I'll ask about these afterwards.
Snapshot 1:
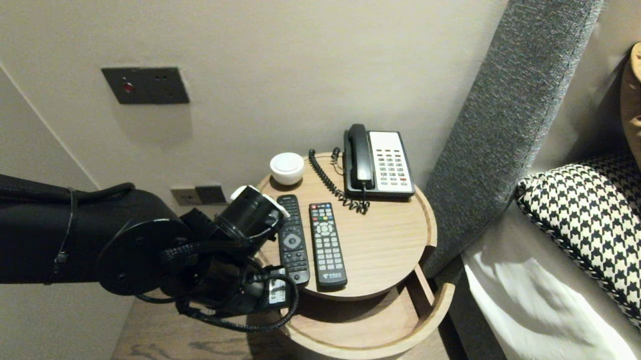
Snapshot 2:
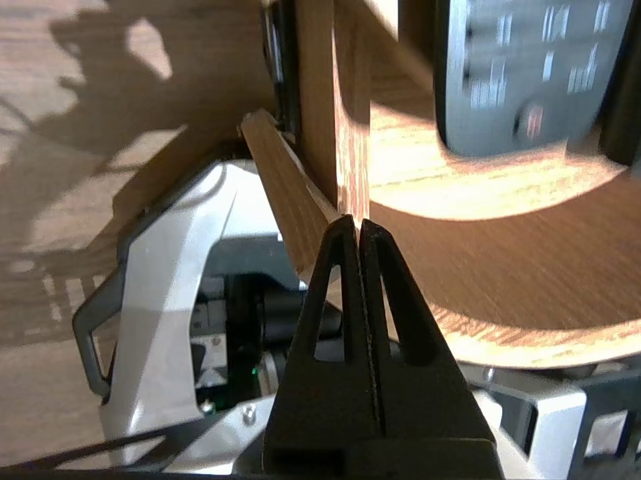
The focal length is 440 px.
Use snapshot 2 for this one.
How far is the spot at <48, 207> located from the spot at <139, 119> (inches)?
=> 8.3 inches.
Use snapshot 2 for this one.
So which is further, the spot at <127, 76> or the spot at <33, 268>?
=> The spot at <33, 268>.
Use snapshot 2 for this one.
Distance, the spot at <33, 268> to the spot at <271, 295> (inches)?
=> 17.1 inches.
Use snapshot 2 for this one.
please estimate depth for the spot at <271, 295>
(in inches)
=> 24.8 inches.
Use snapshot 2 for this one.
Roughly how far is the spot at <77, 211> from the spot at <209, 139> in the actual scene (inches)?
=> 9.8 inches.
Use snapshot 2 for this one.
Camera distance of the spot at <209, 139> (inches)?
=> 28.1 inches.
